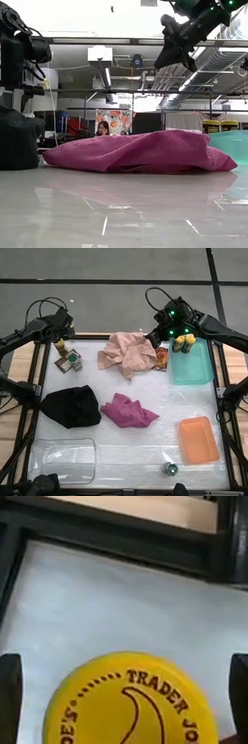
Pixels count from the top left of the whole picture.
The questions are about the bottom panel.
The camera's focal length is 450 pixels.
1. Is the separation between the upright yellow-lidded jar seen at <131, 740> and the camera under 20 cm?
yes
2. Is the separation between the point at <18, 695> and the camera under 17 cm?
yes
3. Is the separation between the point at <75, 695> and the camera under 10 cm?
no
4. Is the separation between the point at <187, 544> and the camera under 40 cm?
yes
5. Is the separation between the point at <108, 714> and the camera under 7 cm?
no
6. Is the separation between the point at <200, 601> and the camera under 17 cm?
no
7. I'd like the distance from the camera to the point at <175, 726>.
12.1 cm
